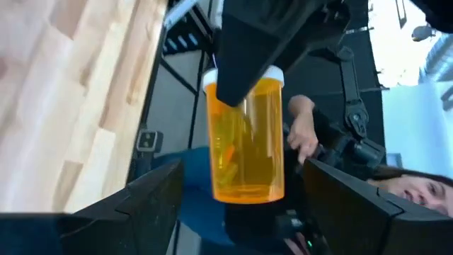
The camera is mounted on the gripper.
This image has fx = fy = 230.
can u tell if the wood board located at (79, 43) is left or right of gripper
The answer is left.
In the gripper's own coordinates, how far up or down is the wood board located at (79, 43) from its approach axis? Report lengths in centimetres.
Move 6.1 centimetres up.
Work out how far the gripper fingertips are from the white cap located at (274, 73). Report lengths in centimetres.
6.3 centimetres away.
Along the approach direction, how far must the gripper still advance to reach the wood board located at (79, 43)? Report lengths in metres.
I'd say 0.320 metres.
